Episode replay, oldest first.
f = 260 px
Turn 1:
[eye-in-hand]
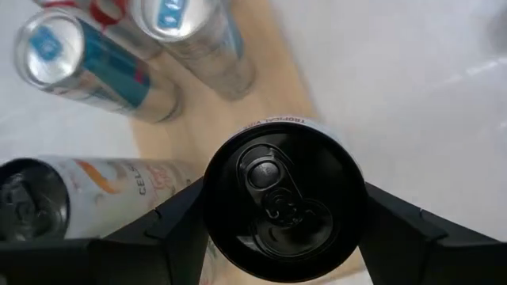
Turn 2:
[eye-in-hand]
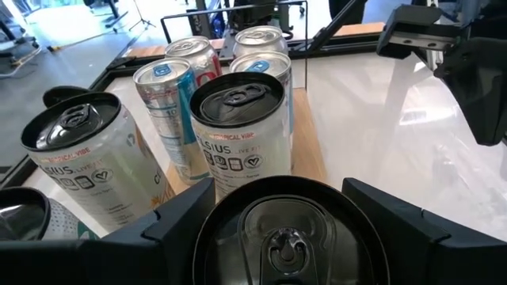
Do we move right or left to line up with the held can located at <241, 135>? left
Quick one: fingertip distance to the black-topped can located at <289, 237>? 3.5 cm
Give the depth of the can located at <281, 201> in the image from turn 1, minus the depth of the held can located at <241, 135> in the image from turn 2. -4.9 cm
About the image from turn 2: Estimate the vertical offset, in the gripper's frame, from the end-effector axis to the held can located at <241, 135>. up by 1.3 cm
